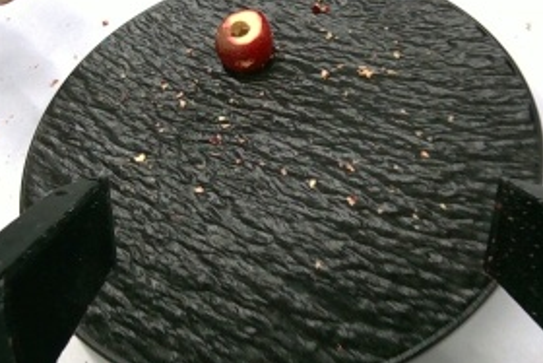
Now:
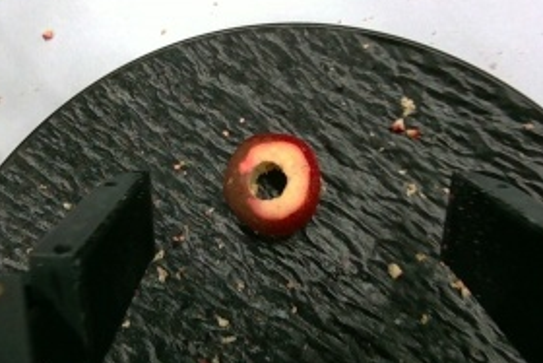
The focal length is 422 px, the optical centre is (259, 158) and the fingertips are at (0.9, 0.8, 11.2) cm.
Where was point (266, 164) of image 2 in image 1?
[237, 23]
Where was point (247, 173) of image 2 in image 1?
[226, 28]
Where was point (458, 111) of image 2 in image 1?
out of view
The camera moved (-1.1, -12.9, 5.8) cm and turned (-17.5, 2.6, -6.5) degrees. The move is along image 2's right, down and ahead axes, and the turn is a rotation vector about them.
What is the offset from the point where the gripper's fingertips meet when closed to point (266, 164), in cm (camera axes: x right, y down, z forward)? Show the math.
Match in image 1: (237, 23)
Lens distortion: small
Corrected for the turn = (237, 23) rotated by (17.5, -2.6, 6.5) degrees = (239, -144)
Disparity in y = -144 - 164 = -308 px
Pixels from centre = -144 - 158 = -302 px
Depth = (focal length * move down - pixels from centre * move ahead) / disparity = (422 * (-12.9) - (-302) * 5.8) / (-308) = (-5443.8 - (-1751.6)) / (-308) = -3692.2 / (-308) = 12.0 cm
Right of the camera = (x - centre x) * depth / focal length = (266 - 259) * 12.0 / 422 = 0.2 cm
Down from the camera = (y - centre y) * depth / focal length = (164 - 158) * 12.0 / 422 = 0.2 cm
From the fingertips = (right, down, depth) - fingertips = (0.2, 0.2, 12.0) - (0.9, 0.8, 11.2) = (-0.7, -0.6, 0.8) cm
Between the fingers? maybe
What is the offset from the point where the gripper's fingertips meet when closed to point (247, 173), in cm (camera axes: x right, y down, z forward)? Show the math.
Match in image 1: (226, 28)
Lens distortion: small
Corrected for the turn = (226, 28) rotated by (17.5, -2.6, 6.5) degrees = (225, -139)
Disparity in y = -139 - 173 = -312 px
Pixels from centre = -139 - 158 = -297 px
Depth = (focal length * move down - pixels from centre * move ahead) / disparity = (422 * (-12.9) - (-297) * 5.8) / (-312) = (-5443.8 - (-1722.6)) / (-312) = -3721.2 / (-312) = 11.9 cm
Right of the camera = (x - centre x) * depth / focal length = (247 - 259) * 11.9 / 422 = -0.3 cm
Down from the camera = (y - centre y) * depth / focal length = (173 - 158) * 11.9 / 422 = 0.4 cm
From the fingertips = (right, down, depth) - fingertips = (-0.3, 0.4, 11.9) - (0.9, 0.8, 11.2) = (-1.2, -0.4, 0.7) cm
Between the fingers? maybe
